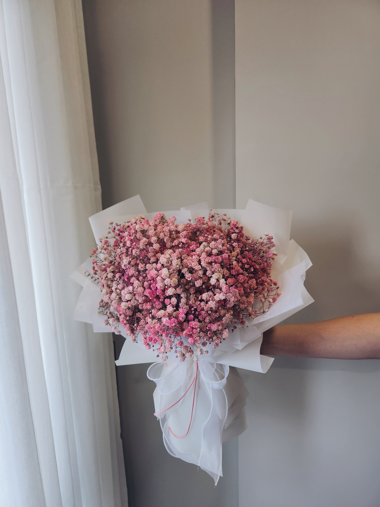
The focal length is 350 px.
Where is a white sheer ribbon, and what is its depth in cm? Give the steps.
Position in the image: (206, 414)
Opposite edges: (186, 359), (217, 482)
Apparent span = sqrt((217 - 186)^2 + (482 - 359)^2) = 127 px
True span: about 25.4 cm
Distance from the camera = focal length * true span / apparent span = 350 * 25.4 / 127 = 70.0 cm
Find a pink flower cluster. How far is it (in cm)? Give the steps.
Position in the image: (182, 281)
Opposite edges: (100, 281), (275, 281)
Apparent span = 275 - 100 = 175 px
True span: about 29.1 cm
Distance from the camera = focal length * true span / apparent span = 350 * 29.1 / 175 = 58.2 cm
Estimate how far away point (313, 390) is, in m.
0.896
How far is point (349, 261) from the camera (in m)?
0.830
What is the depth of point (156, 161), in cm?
94.9
